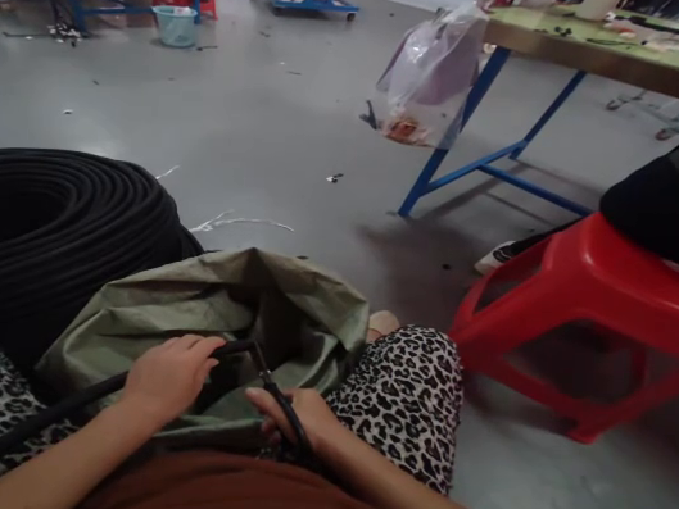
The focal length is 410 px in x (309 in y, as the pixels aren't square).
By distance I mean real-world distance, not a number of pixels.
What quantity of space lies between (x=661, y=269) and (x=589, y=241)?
11.2 cm

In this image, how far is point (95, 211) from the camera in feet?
2.516

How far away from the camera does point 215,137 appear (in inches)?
63.64

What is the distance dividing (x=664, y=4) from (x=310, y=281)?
4606mm

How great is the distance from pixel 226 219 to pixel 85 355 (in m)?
0.731

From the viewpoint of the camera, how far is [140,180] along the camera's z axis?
0.884 m

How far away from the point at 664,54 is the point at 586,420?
97.9 cm

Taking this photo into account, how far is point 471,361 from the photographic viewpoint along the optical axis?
95.6cm

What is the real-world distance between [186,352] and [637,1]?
4608 millimetres

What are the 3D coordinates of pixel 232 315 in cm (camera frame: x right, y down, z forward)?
(-21.9, 16.0, 82.5)

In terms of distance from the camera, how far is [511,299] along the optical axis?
86.0 cm

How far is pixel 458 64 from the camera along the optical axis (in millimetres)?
950

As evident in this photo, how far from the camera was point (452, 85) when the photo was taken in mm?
998

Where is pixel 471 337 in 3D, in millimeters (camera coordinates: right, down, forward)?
(278, 232, 954)

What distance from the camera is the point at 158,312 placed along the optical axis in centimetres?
70.5

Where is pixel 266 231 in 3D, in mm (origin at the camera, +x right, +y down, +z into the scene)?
(-232, -102, 1253)

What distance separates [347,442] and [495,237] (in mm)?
1217

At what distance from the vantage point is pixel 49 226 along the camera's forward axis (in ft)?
2.383
